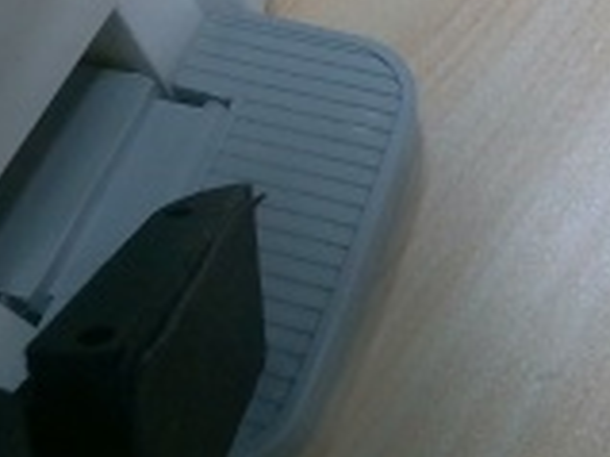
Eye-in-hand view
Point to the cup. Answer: Not visible.
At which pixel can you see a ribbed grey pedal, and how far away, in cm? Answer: (308, 163), 12.8 cm
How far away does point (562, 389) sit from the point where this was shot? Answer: 11.0 cm.
